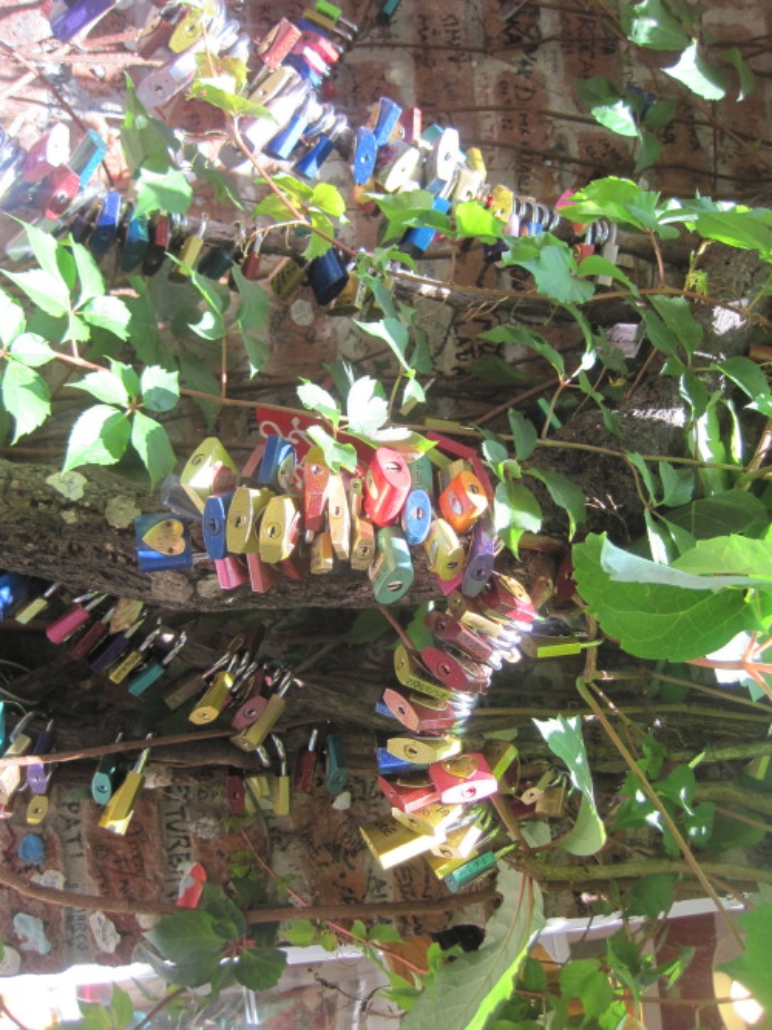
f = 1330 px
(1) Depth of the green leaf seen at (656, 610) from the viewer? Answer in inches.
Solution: I'd say 26.1 inches.
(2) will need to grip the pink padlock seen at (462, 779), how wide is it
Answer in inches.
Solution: Probably around 1.6 inches.
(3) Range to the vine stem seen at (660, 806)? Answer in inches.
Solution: I'd estimate 33.7 inches.
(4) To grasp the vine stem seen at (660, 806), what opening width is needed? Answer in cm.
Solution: Something like 0.4 centimeters.
